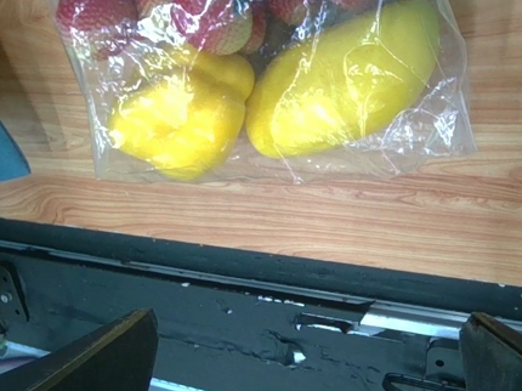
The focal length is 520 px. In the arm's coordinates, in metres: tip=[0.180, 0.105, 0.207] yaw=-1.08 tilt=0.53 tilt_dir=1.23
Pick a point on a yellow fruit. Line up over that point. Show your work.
Yellow fruit: at (340, 83)
Where the gripper would land: (419, 149)
Offset right in the image ≈ -0.034 m
Offset up in the image ≈ 0.040 m
Image right, in the arm's axes = (cos(yaw), sin(yaw)) = (cos(-1.08), sin(-1.08)) = (0.471, -0.882)
Image up, in the arm's axes = (-sin(yaw), cos(yaw)) = (0.882, 0.471)
Move = offset right × image right + offset up × image up = -0.034 × (0.471, -0.882) + 0.040 × (0.882, 0.471) = (0.019, 0.049) m
Goal = tip + move = (0.180, 0.105) + (0.019, 0.049) = (0.199, 0.154) m
Length of the move = √(0.019² + 0.049²) = 0.053 m
Already lined up (within 0.02 m)? 0.053 ≥ 0.02, so no
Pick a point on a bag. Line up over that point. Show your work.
Bag: at (265, 71)
Where the gripper would land: (419, 149)
Offset right in the image ≈ -0.074 m
Offset up in the image ≈ 0.043 m
Image right, in the arm's axes = (cos(yaw), sin(yaw)) = (cos(-1.08), sin(-1.08)) = (0.471, -0.882)
Image up, in the arm's axes = (-sin(yaw), cos(yaw)) = (0.882, 0.471)
Move = offset right × image right + offset up × image up = -0.074 × (0.471, -0.882) + 0.043 × (0.882, 0.471) = (0.003, 0.086) m
Goal = tip + move = (0.180, 0.105) + (0.003, 0.086) = (0.183, 0.191) m
Length of the move = √(0.003² + 0.086²) = 0.086 m
Already lined up (within 0.02 m)? 0.086 ≥ 0.02, so no
